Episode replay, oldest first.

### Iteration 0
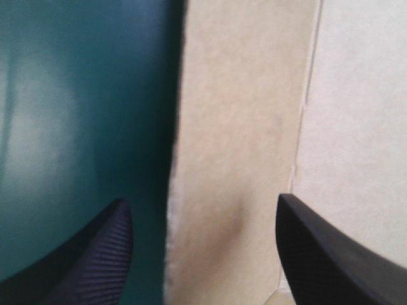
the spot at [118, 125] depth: 162 mm.
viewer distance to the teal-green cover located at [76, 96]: 153 mm.

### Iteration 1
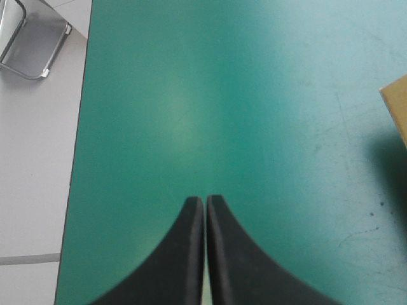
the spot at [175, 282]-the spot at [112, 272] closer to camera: The spot at [175, 282].
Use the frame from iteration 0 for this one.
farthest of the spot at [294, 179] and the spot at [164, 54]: The spot at [294, 179].
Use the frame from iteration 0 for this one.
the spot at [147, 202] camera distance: 173 mm.
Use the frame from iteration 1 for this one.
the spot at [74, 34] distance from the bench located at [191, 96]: 2056 mm.
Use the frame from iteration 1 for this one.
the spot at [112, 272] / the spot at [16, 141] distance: 1953 mm.
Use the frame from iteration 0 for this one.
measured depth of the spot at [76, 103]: 153 mm.
